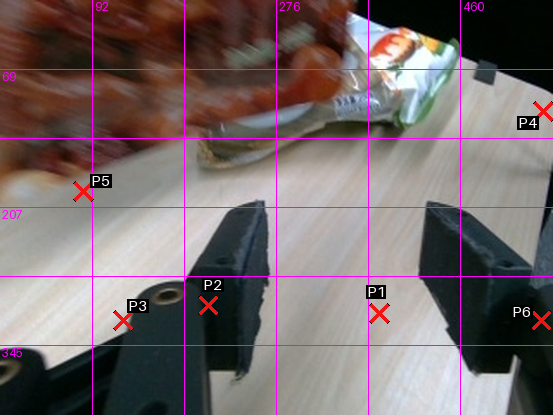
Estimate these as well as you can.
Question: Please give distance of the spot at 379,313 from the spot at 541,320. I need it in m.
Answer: 0.144 meters

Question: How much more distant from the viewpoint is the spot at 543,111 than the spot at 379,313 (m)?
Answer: 0.147 meters

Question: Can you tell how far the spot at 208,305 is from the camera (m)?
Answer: 0.074 meters

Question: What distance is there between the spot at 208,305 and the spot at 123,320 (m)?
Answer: 0.135 meters

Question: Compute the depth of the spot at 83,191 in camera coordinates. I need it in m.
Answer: 0.240 meters

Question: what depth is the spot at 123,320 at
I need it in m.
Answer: 0.190 meters

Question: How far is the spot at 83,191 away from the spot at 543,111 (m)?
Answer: 0.405 meters

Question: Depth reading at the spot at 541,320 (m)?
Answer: 0.060 meters

